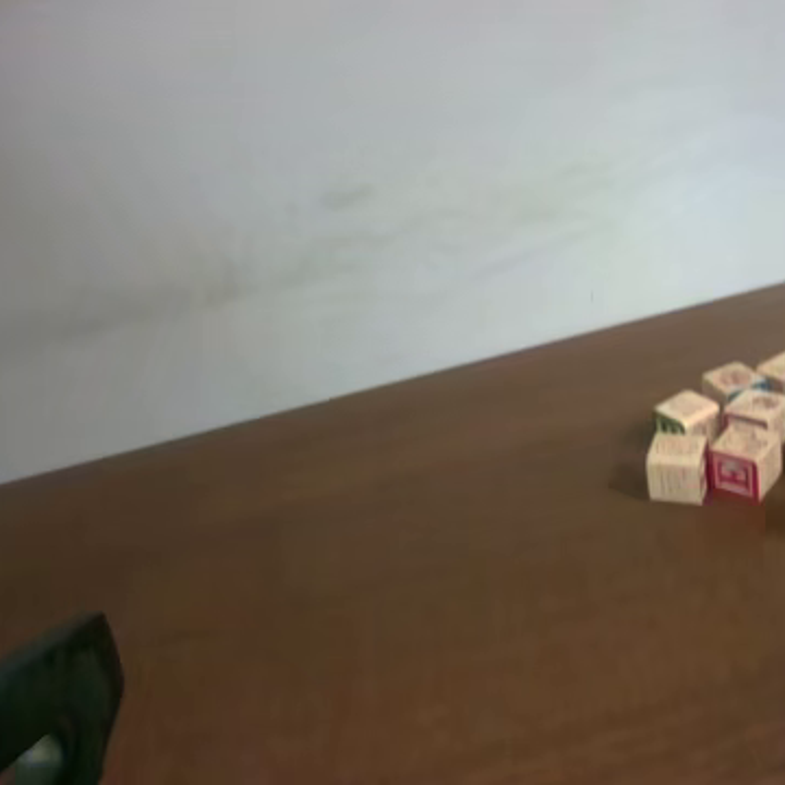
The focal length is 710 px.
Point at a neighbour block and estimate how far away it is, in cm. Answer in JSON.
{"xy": [679, 450], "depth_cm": 41.2}
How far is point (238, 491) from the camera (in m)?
0.543
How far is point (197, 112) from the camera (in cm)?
52.6
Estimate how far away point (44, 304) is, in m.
0.582
